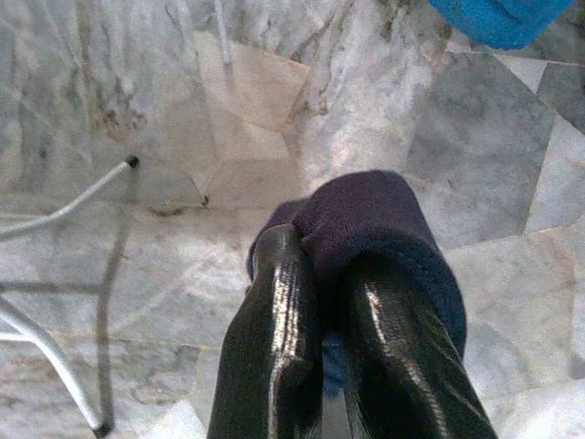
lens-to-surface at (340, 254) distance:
7 cm.
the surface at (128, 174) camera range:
86 cm.
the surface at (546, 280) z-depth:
80 cm.
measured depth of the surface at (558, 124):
86 cm.
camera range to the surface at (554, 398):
76 cm.
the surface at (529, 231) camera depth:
81 cm.
